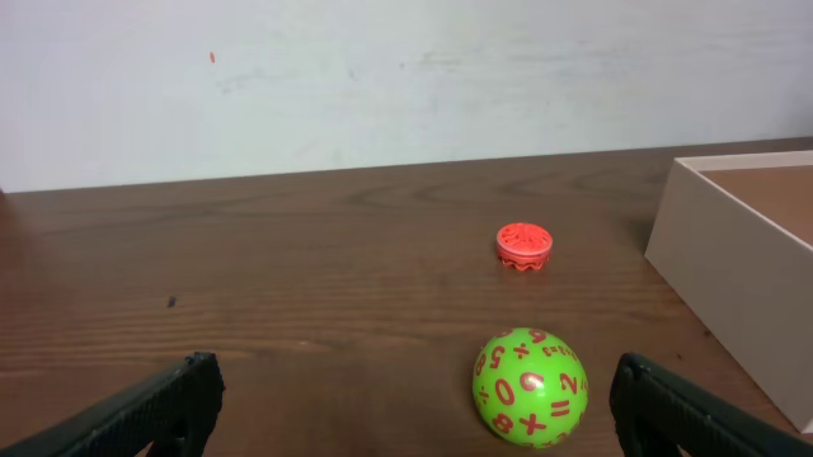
Input: Could you tell me the side and height adjustment to line the gripper up with the green ball at (529, 382) in centimetres?
Output: 6.2 to the right / 9.4 down
Input: From the wrist camera view, how far is the orange disc at (524, 239) from the fingertips in centimetres?
Output: 31.6
Input: remaining end effector advance to the green ball at (529, 382) in centimetres?
Output: 8.6
